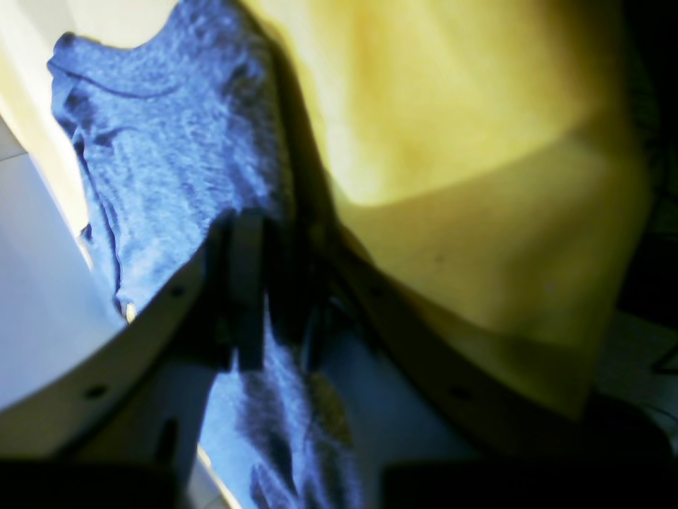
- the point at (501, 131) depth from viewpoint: 8cm
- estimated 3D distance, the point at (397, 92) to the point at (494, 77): 2cm
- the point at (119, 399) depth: 5cm
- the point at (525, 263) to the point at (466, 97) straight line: 4cm
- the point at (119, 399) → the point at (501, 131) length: 9cm
